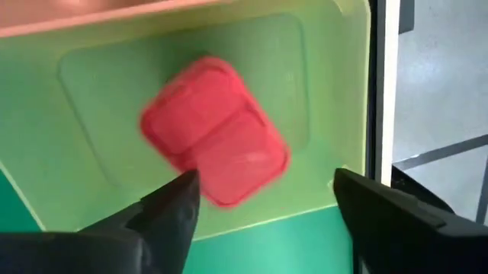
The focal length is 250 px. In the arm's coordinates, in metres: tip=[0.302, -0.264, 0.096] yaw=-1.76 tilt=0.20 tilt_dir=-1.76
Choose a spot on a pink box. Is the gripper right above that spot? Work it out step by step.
Pink box: at (215, 130)
Going straight down, the gripper lands at: (263, 166)
Offset right in the picture ≈ -0.022 m
Offset up in the picture ≈ 0.021 m
Picture right, in the arm's axes = (cos(yaw), sin(yaw)) = (cos(-1.76), sin(-1.76)) = (-0.188, -0.982)
Picture up, in the arm's axes = (-sin(yaw), cos(yaw)) = (0.982, -0.188)
Move = offset right · picture right + offset up · picture up = -0.022 · (-0.188, -0.982) + 0.021 · (0.982, -0.188) = (0.025, 0.018) m
Goal = tip + move = (0.302, -0.264) + (0.025, 0.018) = (0.327, -0.246) m
Distance to move = √(0.025² + 0.018²) = 0.031 m
Lined up (within 0.02 m)? 0.031 ≥ 0.02, so no
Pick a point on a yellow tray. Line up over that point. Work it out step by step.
Yellow tray: at (320, 84)
Going straight down, the gripper lands at: (263, 166)
Offset right in the picture ≈ 0.056 m
Offset up in the picture ≈ 0.031 m
Picture right, in the arm's axes = (cos(yaw), sin(yaw)) = (cos(-1.76), sin(-1.76)) = (-0.188, -0.982)
Picture up, in the arm's axes = (-sin(yaw), cos(yaw)) = (0.982, -0.188)
Move = offset right · picture right + offset up · picture up = 0.056 · (-0.188, -0.982) + 0.031 · (0.982, -0.188) = (0.020, -0.061) m
Goal = tip + move = (0.302, -0.264) + (0.020, -0.061) = (0.322, -0.325) m
Distance to move = √(0.020² + (-0.061)²) = 0.064 m
Lined up already (within 0.02 m)? 0.064 ≥ 0.02, so no
